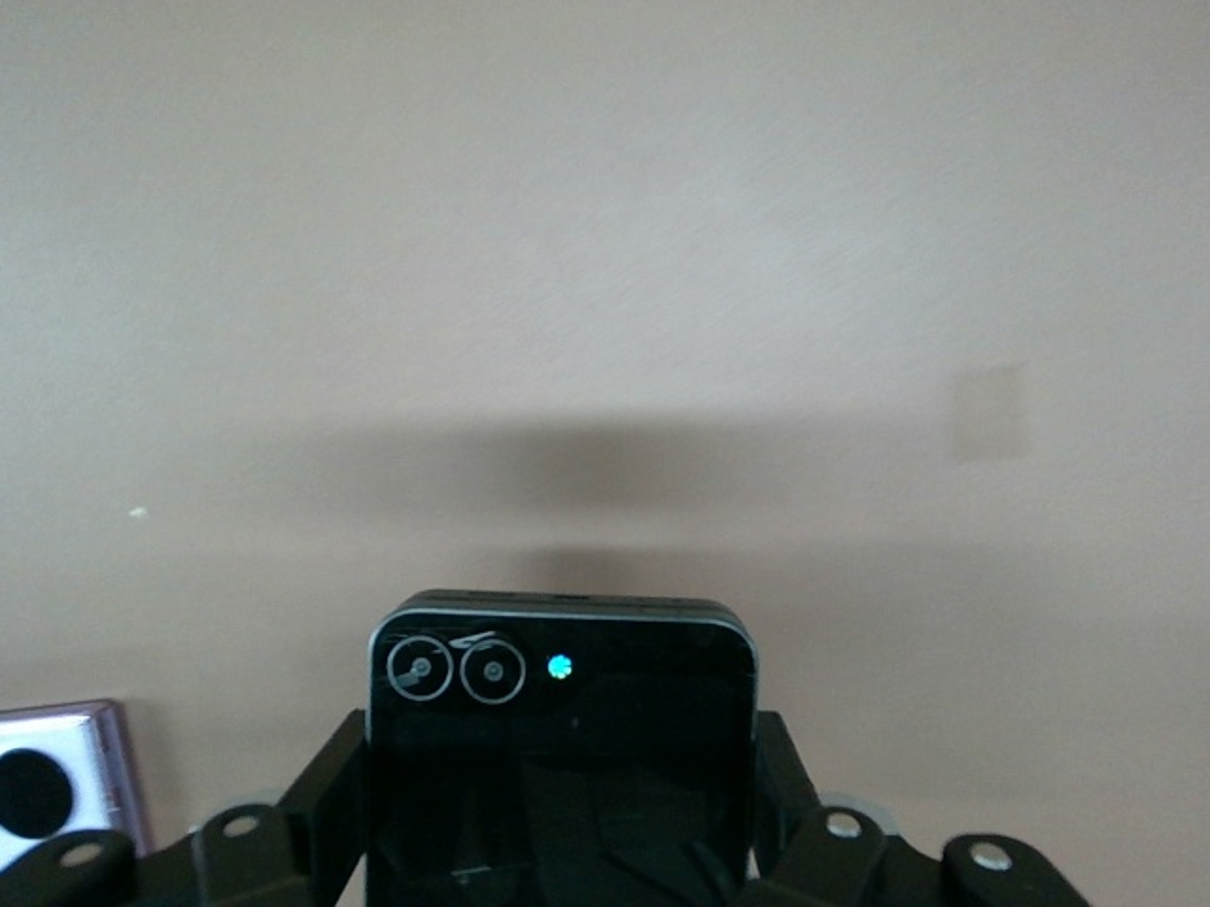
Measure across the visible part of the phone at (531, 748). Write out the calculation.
True size ≈ 6.9 cm
Edges: (369, 748), (753, 748)
Apparent size = 753 - 369 = 384 px
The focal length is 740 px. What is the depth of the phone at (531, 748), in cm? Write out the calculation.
Distance from the camera = focal length * true size / apparent size = 740 * 6.9 / 384 = 13.3 cm
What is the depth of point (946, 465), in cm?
23.2
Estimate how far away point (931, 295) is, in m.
0.225
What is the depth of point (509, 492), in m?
0.238
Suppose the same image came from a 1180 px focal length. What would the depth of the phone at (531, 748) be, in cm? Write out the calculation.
Distance from the camera = focal length * true size / apparent size = 1180 * 6.9 / 384 = 21.2 cm
